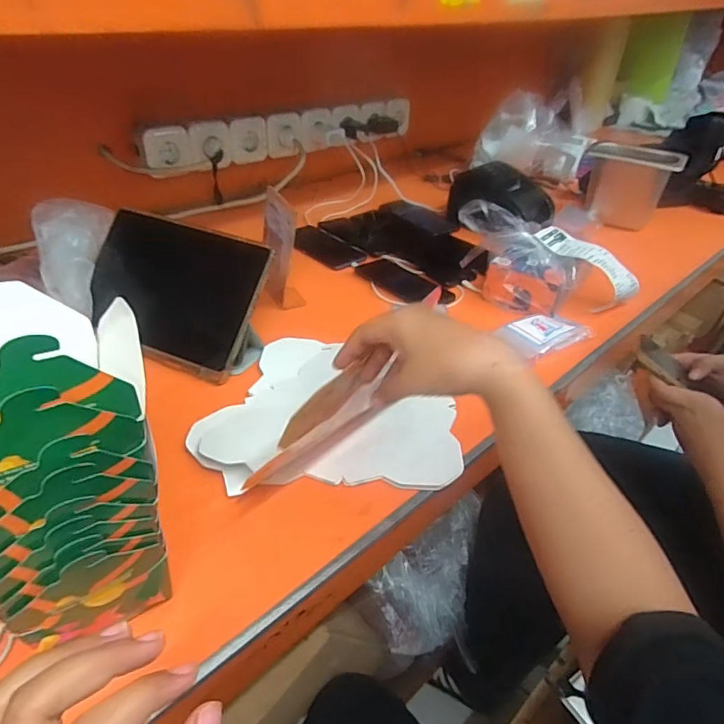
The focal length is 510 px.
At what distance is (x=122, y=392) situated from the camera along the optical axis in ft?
0.95

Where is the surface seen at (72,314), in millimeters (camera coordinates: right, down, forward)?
(-186, -30, 338)

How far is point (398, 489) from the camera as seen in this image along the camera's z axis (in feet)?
1.64

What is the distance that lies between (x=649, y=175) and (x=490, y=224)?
442 mm

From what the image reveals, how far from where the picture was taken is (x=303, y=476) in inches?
19.98

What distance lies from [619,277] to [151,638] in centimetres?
77.1

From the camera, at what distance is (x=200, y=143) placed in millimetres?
973

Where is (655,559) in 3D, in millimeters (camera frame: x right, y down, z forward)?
(200, 134, 332)

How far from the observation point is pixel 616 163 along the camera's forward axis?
1041mm

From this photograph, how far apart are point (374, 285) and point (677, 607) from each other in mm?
619

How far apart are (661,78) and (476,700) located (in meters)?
2.20

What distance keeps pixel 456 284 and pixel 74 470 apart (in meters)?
0.69

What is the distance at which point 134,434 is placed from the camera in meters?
0.31

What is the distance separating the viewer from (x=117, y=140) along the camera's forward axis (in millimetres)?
895

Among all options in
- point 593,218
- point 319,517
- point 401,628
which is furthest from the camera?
point 593,218

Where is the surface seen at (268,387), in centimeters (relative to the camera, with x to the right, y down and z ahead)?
(-11.1, 3.1, 61.6)

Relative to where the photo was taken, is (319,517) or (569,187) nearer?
(319,517)

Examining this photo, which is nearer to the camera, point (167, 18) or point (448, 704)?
point (167, 18)

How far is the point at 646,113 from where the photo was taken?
1.85m

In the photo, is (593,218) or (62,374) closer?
(62,374)

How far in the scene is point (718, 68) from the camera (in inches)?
85.44

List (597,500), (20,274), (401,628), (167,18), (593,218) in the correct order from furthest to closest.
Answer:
(593,218)
(401,628)
(20,274)
(167,18)
(597,500)

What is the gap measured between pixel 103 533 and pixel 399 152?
1.21 meters
